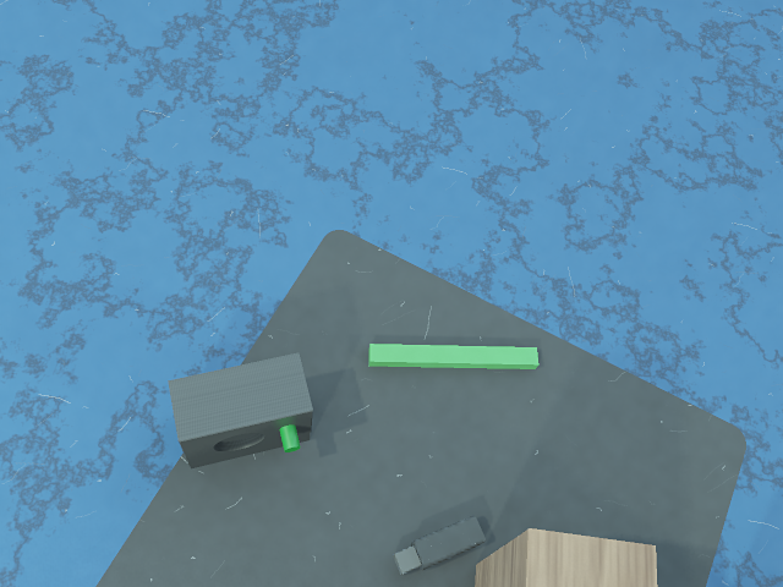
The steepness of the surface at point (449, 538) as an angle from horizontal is 0 deg.
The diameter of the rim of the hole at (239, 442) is 2.6cm.
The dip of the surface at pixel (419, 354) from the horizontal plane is 0 deg.
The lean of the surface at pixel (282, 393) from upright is 90 deg.
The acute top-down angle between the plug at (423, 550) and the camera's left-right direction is 23 deg.
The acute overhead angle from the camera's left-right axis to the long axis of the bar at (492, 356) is 1 deg.
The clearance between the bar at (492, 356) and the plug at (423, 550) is 8.5cm.
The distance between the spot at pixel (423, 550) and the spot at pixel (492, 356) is 11.7cm.
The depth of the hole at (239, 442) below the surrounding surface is 0.5cm.
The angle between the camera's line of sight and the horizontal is 63 deg.
